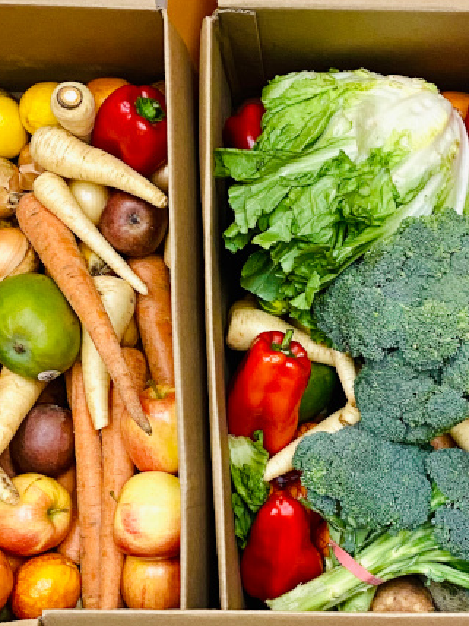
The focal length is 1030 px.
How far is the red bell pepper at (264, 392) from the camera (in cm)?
135.0
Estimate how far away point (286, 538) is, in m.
1.307
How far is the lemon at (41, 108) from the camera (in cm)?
139.9
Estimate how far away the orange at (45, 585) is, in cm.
132.0
